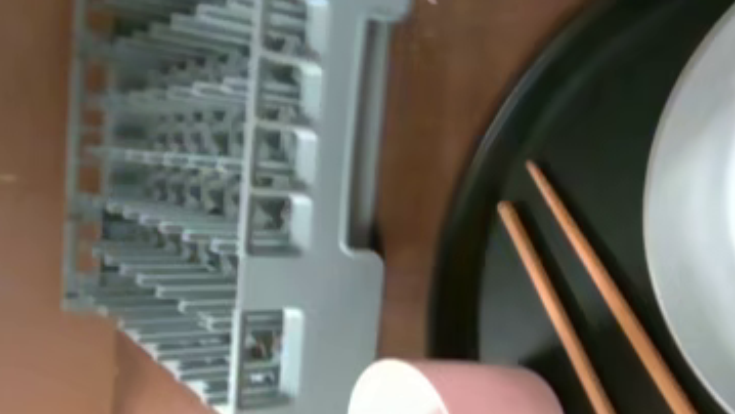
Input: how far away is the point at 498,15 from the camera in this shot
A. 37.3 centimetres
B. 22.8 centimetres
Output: A
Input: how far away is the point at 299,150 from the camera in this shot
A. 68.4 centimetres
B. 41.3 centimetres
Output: B
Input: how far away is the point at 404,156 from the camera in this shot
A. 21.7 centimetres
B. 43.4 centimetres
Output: B
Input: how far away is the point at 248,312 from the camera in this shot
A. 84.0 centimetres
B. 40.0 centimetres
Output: B
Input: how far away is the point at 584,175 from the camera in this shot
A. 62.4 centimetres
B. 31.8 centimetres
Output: B
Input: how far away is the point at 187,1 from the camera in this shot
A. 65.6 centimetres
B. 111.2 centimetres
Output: A
